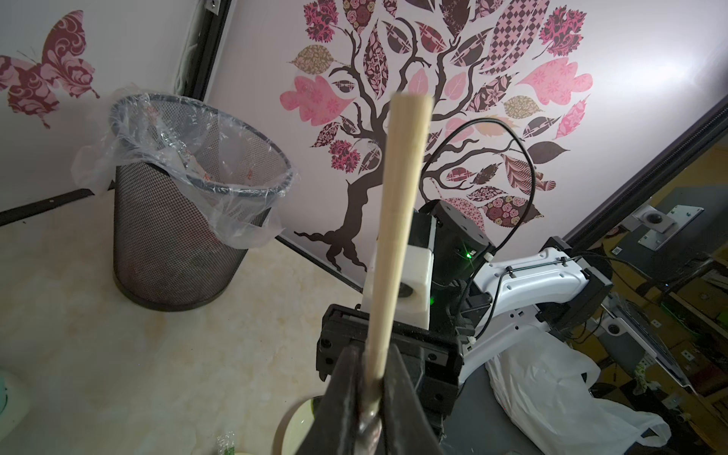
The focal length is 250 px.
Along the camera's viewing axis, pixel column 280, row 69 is 62.8cm out.
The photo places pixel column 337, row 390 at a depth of 7.2cm.
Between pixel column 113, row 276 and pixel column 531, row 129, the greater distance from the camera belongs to pixel column 531, row 129.
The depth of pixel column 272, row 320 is 52.8cm.
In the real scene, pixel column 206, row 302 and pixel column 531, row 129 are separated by 78.5cm, point to point.
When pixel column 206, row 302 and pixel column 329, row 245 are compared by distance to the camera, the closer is pixel column 206, row 302.
